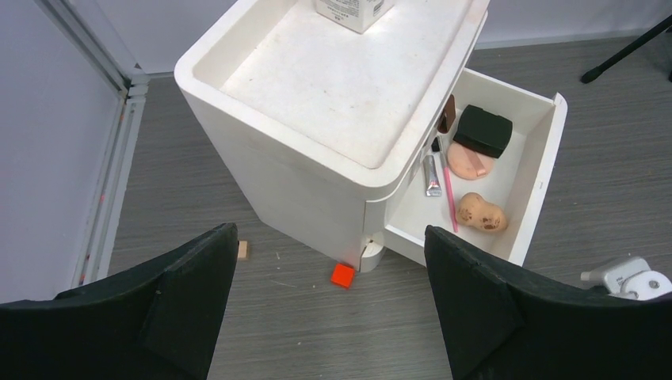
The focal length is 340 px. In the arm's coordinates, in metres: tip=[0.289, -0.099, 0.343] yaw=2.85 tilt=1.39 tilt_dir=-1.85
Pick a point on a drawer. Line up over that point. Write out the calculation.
Drawer: pixel (514, 185)
Where the gripper would land: (338, 333)
Gap right in the image ≈ 0.216 m
Gap up in the image ≈ 0.156 m
Image right, in the arm's axes = (cos(yaw), sin(yaw)) = (cos(2.85), sin(2.85)) = (-0.958, 0.287)
Image up, in the arm's axes = (-sin(yaw), cos(yaw)) = (-0.287, -0.958)
Move = gap right × image right + gap up × image up = 0.216 × (-0.958, 0.287) + 0.156 × (-0.287, -0.958) = (-0.252, -0.087) m
Goal = tip + move = (0.289, -0.099) + (-0.252, -0.087) = (0.037, -0.186) m
Distance to move = √((-0.252)² + (-0.087)²) = 0.267 m
Lined up to begin with (within 0.02 m)? 0.267 ≥ 0.02, so no
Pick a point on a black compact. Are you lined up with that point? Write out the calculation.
Black compact: pixel (483, 131)
Where the gripper would land: (338, 333)
Gap right in the image ≈ 0.184 m
Gap up in the image ≈ 0.221 m
Image right, in the arm's axes = (cos(yaw), sin(yaw)) = (cos(2.85), sin(2.85)) = (-0.958, 0.287)
Image up, in the arm's axes = (-sin(yaw), cos(yaw)) = (-0.287, -0.958)
Move = gap right × image right + gap up × image up = 0.184 × (-0.958, 0.287) + 0.221 × (-0.287, -0.958) = (-0.240, -0.159) m
Goal = tip + move = (0.289, -0.099) + (-0.240, -0.159) = (0.049, -0.258) m
Distance to move = √((-0.240)² + (-0.159)²) = 0.288 m
Lined up (within 0.02 m)? 0.288 ≥ 0.02, so no
